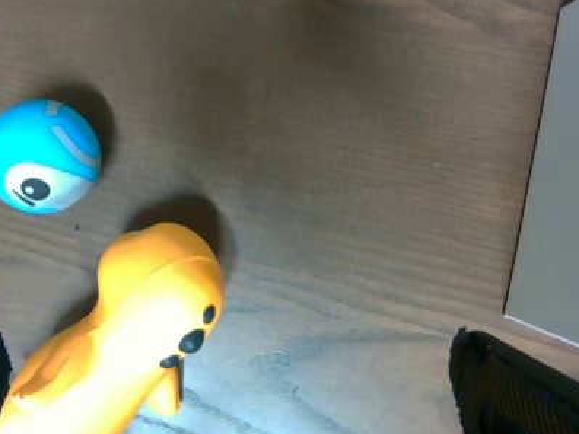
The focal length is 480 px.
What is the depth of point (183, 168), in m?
0.28
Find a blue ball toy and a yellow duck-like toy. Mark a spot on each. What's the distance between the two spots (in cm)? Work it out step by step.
Blue ball toy: at (40, 144), depth: about 22.3 cm
Yellow duck-like toy: at (101, 369), depth: about 21.1 cm
Difference in the image plane: about 10.6 cm
Depth difference = 22.3 - 21.1 = 1.2 cm
Distance = sqrt(difference in the image plane^2 + depth difference^2) = sqrt(10.6^2 + 1.2^2) = 10.7 cm
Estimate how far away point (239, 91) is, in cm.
28.0
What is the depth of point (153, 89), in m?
0.28
